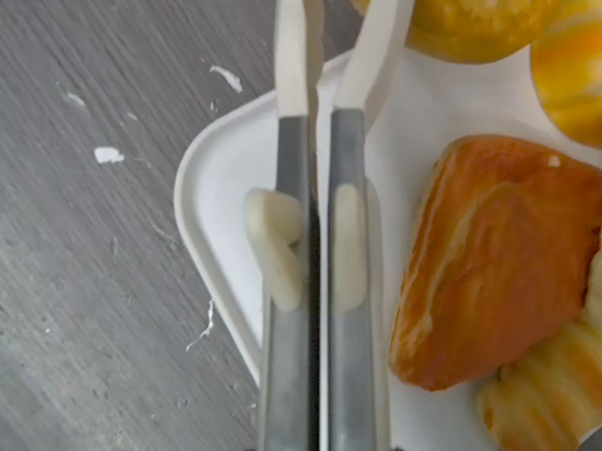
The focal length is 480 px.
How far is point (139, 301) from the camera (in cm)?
21.0
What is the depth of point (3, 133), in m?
0.196
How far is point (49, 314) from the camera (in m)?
0.201
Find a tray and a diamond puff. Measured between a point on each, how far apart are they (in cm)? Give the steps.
Tray: at (217, 182), depth ≈ 21.5 cm
Diamond puff: at (493, 256), depth ≈ 21.0 cm
Gap in the image plane ≈ 12.4 cm
Depth gap = 21.5 - 21.0 = 0.5 cm
Distance = √(gap in the image plane² + depth gap²) = √(12.4² + 0.5²) = 12.4 cm
